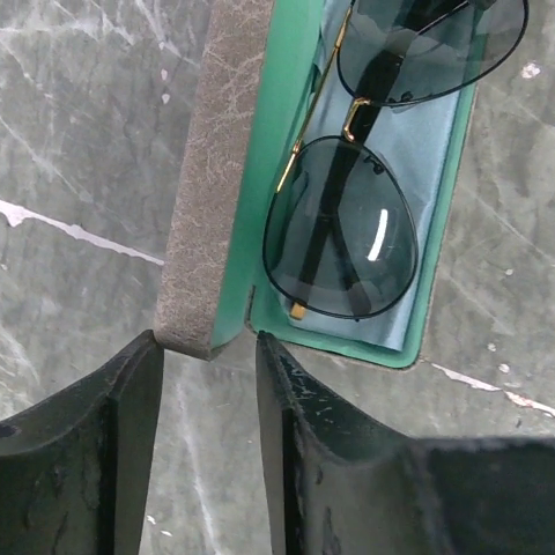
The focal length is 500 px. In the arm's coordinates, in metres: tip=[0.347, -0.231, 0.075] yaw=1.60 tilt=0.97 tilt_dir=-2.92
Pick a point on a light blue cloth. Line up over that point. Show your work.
Light blue cloth: at (408, 139)
Going straight down, the gripper lands at: (208, 339)
Offset right in the picture ≈ 0.061 m
Offset up in the picture ≈ 0.073 m
Picture right, in the arm's axes = (cos(yaw), sin(yaw)) = (cos(1.60), sin(1.60)) = (-0.029, 1.000)
Picture up, in the arm's axes = (-sin(yaw), cos(yaw)) = (-1.000, -0.029)
Move = offset right × picture right + offset up × picture up = 0.061 × (-0.029, 1.000) + 0.073 × (-1.000, -0.029) = (-0.075, 0.059) m
Goal = tip + move = (0.347, -0.231) + (-0.075, 0.059) = (0.272, -0.172) m
Distance to move = √((-0.075)² + 0.059²) = 0.095 m
Already lined up (within 0.02 m)? 0.095 ≥ 0.02, so no
